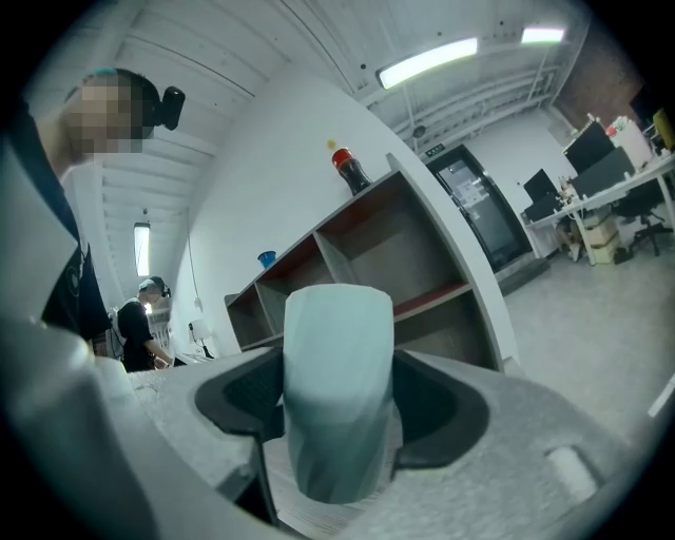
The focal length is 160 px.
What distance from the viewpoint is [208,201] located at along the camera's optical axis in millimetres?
1089

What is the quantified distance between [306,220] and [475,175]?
3.40 m

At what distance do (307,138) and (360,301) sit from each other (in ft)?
2.53

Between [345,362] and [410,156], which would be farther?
[410,156]

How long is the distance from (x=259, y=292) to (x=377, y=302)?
53.3 centimetres

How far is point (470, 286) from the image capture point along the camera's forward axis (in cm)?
24.0

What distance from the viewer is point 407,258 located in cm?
41.2

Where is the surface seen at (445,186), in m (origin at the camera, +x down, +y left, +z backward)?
(-1.552, -1.964, -2.411)

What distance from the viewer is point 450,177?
2.34 metres

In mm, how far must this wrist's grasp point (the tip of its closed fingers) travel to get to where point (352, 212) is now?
346

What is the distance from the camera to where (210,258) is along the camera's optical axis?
1.05 metres

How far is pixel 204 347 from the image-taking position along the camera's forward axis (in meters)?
1.03

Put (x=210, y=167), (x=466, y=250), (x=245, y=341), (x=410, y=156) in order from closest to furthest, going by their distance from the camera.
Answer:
(x=466, y=250)
(x=410, y=156)
(x=245, y=341)
(x=210, y=167)

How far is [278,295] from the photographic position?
0.58 metres

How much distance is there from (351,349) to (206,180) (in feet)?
6.34

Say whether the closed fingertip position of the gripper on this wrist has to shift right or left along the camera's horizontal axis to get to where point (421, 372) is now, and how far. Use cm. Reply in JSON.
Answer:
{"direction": "right", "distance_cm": 4.4}

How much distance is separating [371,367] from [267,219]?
760 mm

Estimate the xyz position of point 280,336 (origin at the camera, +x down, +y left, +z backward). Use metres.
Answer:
(0.219, 0.194, -0.477)

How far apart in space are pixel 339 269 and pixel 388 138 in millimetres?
451

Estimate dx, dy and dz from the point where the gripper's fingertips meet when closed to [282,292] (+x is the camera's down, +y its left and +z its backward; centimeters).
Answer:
(3.7, 21.9, -49.6)

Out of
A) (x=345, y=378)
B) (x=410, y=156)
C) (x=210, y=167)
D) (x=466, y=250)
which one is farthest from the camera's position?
(x=210, y=167)

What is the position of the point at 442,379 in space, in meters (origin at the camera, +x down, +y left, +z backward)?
(0.044, -0.042, -0.050)

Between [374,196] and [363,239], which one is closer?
[374,196]

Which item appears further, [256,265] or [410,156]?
[256,265]

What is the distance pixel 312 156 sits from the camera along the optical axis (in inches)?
21.71

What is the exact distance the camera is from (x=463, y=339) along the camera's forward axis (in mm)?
341

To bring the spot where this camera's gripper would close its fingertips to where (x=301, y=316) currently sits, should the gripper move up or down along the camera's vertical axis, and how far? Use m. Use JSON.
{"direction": "up", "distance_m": 0.029}
